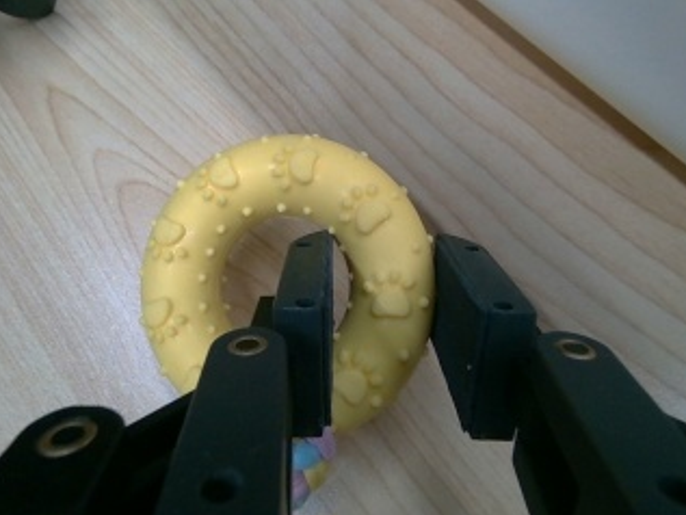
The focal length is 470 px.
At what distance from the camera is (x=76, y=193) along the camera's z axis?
0.14 metres

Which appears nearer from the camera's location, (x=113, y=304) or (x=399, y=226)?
(x=399, y=226)

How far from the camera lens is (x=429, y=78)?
143 millimetres

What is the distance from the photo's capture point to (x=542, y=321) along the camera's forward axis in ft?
0.40

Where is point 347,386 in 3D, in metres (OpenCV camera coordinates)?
(0.001, 0.026, 0.094)

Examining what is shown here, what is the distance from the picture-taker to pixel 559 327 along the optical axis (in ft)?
0.40

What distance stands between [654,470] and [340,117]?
118 mm

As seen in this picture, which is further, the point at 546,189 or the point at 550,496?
the point at 546,189

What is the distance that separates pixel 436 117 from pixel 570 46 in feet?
0.13

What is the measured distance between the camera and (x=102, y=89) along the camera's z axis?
15.3 cm

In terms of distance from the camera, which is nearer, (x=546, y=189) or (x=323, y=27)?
(x=546, y=189)

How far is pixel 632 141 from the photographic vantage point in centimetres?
13.2

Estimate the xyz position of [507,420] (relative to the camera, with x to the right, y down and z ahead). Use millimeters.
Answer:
(28, 28, 79)

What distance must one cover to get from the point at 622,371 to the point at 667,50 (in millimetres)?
81

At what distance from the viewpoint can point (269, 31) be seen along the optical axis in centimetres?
15.3

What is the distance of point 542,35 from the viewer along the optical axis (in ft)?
0.42

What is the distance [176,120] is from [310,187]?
0.245 ft

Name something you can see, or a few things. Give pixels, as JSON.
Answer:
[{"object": "yellow ring toy", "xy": [384, 271]}]
